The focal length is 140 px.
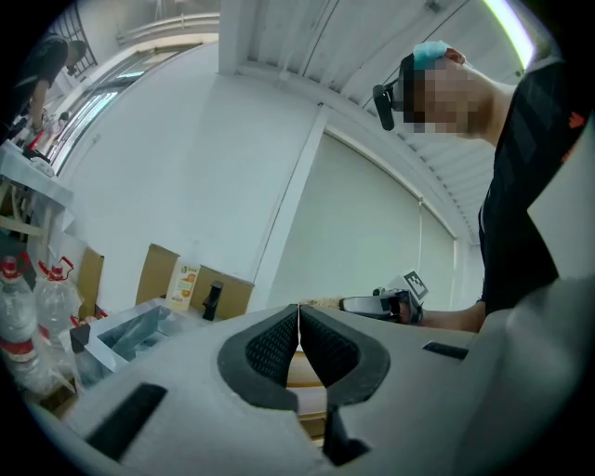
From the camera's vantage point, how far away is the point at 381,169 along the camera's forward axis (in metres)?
1.640

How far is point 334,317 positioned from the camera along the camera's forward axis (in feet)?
0.275

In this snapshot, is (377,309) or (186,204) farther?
(186,204)

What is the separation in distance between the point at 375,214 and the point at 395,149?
1066mm

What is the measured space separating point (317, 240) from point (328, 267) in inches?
9.34

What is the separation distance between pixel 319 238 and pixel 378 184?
3.742ft

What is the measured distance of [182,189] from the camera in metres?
0.652

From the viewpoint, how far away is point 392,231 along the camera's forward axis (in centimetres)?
146.5

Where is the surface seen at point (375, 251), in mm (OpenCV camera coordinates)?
(788, 148, 1307)

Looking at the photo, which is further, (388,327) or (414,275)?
(414,275)

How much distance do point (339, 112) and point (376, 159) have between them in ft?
2.466

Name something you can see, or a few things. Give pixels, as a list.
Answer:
- sink (129, 336)

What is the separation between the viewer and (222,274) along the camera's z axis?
62.5 cm

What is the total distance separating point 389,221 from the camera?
146.9cm

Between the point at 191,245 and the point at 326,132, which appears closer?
the point at 191,245

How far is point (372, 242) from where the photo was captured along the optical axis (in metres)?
1.315

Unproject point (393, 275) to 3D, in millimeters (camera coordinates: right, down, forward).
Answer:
(1076, 434, 1354)

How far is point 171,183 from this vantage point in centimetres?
63.2
